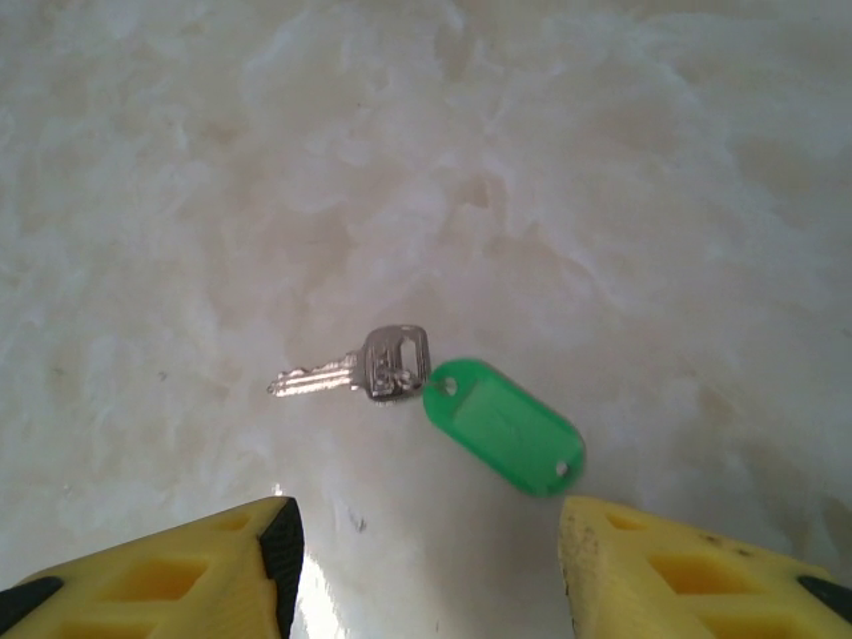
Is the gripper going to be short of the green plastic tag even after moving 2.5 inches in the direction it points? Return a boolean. False
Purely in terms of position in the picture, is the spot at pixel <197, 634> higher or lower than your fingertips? The spot at pixel <197, 634> is lower in the picture.
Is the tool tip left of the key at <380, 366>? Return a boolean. False
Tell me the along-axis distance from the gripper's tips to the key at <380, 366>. 2.9 inches.
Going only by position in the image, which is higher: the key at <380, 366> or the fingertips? The key at <380, 366> is higher in the image.
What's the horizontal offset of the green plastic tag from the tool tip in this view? Close to 1.1 inches right.
